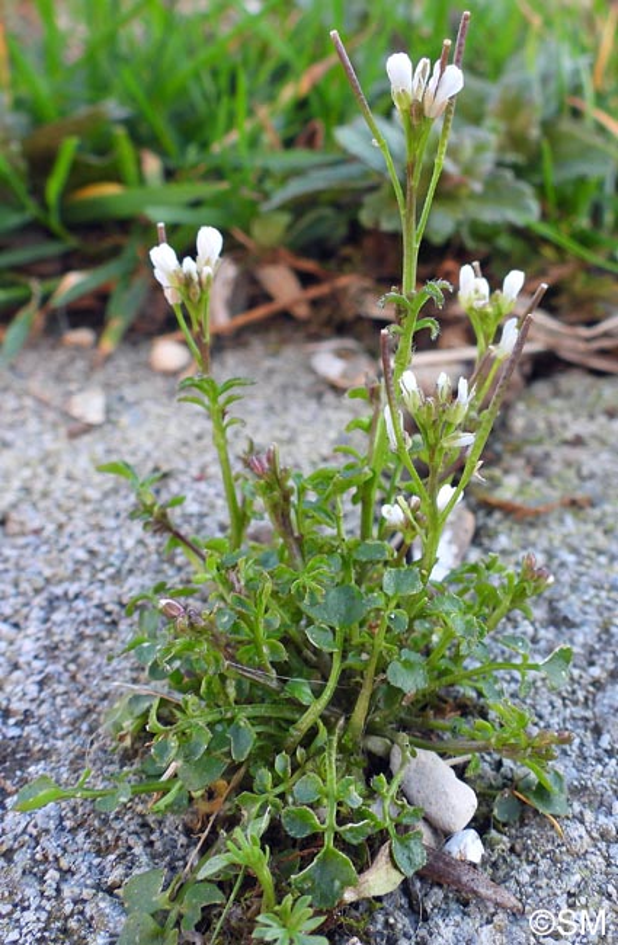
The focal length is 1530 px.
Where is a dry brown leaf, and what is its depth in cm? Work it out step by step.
Pixel: (467, 880)
Edge pixels: (428, 859), (522, 907)
Apparent span = sqrt((522 - 428)**2 + (907 - 859)**2) = 106 px
Actual span ~ 1.1 cm
Depth = focal length * actual span / apparent span = 1530 * 1.1 / 106 = 15.9 cm
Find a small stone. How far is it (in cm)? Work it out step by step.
Pixel: (436, 790)
Edge pixels: (393, 746), (467, 823)
Apparent span = sqrt((467 - 393)**2 + (823 - 746)**2) = 107 px
Actual span ~ 1.1 cm
Depth = focal length * actual span / apparent span = 1530 * 1.1 / 107 = 15.7 cm
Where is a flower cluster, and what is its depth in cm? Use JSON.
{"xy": [490, 307], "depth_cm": 15.2}
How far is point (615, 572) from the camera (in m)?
0.199
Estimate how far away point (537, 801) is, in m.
0.163
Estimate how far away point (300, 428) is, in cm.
23.2
